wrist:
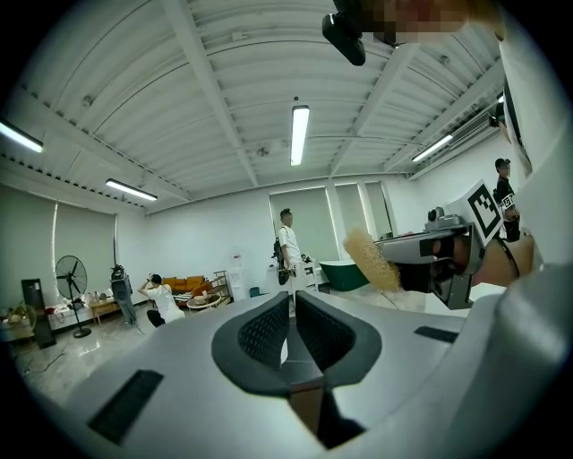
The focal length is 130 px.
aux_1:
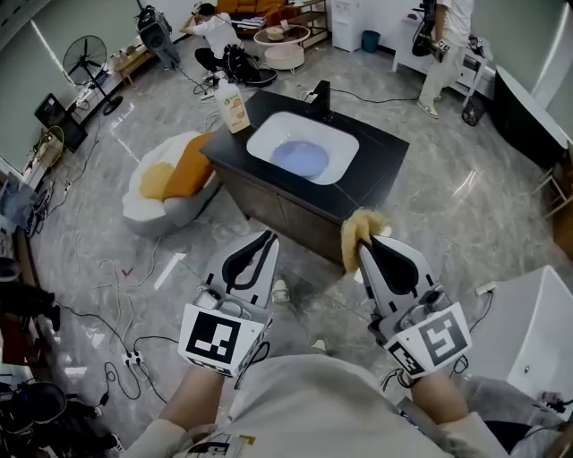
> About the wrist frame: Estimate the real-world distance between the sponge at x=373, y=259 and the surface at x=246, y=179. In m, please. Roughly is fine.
3.3
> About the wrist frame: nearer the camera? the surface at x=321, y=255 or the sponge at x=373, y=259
sponge at x=373, y=259
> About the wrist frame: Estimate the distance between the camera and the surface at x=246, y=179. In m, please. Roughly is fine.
3.1
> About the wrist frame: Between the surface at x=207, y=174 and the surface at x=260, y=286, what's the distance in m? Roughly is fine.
2.7
